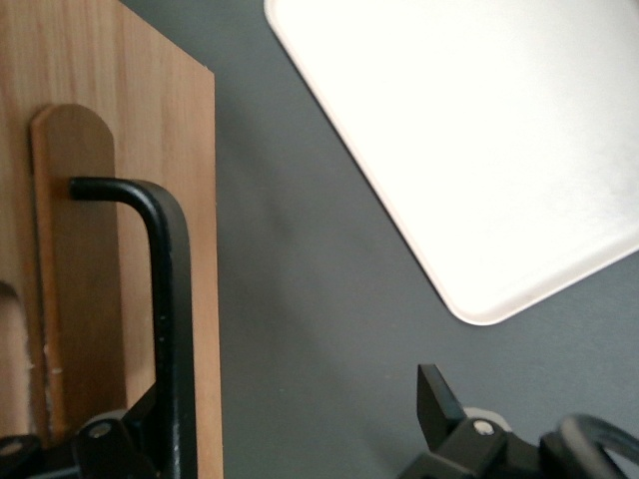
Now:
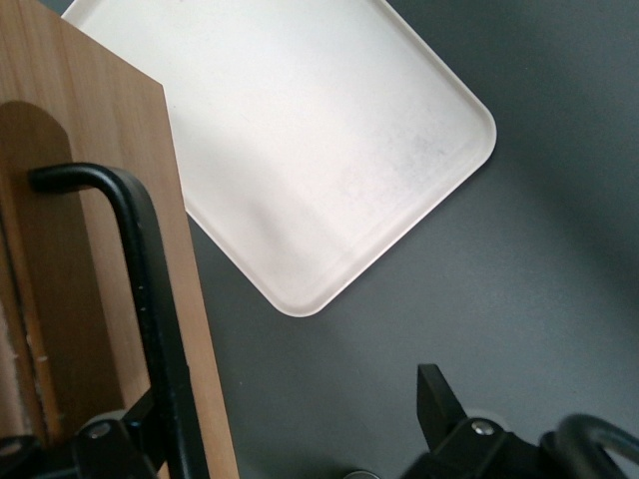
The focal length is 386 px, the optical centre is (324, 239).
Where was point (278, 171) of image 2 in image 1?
[484, 171]
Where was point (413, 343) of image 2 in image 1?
[585, 373]
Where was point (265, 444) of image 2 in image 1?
[401, 441]
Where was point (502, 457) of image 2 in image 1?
on the gripper
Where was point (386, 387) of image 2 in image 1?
[544, 410]
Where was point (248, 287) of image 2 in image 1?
[423, 284]
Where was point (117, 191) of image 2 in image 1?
moved
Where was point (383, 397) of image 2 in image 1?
[539, 420]
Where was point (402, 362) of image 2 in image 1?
[568, 389]
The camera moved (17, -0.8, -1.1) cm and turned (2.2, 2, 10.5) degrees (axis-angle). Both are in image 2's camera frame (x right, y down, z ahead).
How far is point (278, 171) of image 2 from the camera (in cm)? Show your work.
In image 1: (484, 171)
Lens distortion: small
Without the rotation = (484, 171) rotated by (-2.2, -2, -10.5) degrees = (454, 161)
Shift in x = 454 - 278 = 176 px
Pixels from centre = 454 - 324 = 130 px
Depth = (focal length * move right - pixels from centre * move ahead) / shift = (386 * 17 - 130 * (-1.1)) / 176 = (6562 - (-143)) / 176 = 6705 / 176 = 38.1 cm
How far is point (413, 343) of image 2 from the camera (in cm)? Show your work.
In image 1: (585, 373)
Lens distortion: small
Without the rotation = (585, 373) rotated by (-2.2, -2, -10.5) degrees = (590, 338)
Shift in x = 590 - 413 = 177 px
Pixels from centre = 590 - 324 = 266 px
Depth = (focal length * move right - pixels from centre * move ahead) / shift = (386 * 17 - 266 * (-1.1)) / 177 = (6562 - (-292.6)) / 177 = 6854.6 / 177 = 38.7 cm
